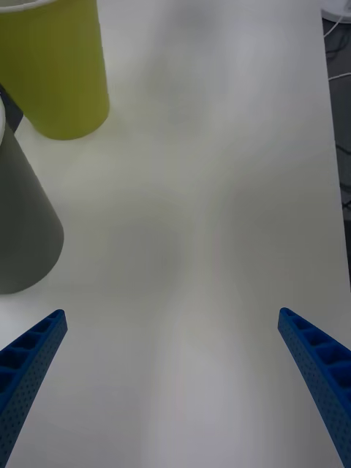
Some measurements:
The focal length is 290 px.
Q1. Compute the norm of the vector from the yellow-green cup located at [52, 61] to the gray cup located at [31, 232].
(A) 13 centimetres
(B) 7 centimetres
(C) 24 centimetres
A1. (C) 24 centimetres

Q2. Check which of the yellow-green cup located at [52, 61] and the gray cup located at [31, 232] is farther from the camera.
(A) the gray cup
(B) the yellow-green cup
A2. (B) the yellow-green cup

